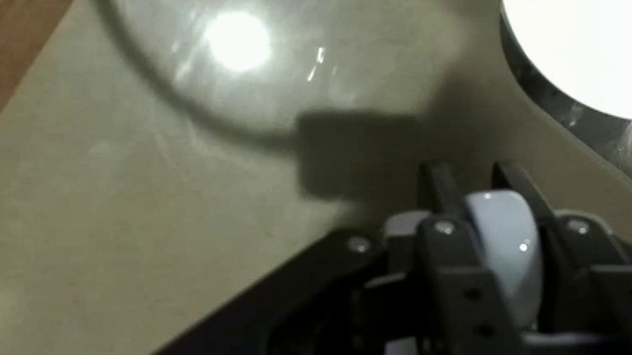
In this photo, does the handle at (509, 241) lie less than 98 mm from the point the shot was taken from?
no
Give me the depth of the spot at pixel (160, 221).
Somewhere near 200 mm.
How big is the depth gap between the spot at pixel (2, 45) and the spot at pixel (18, 172)?
My estimate is 906 mm.
The spot at pixel (152, 292): less than 300 mm from camera?
yes
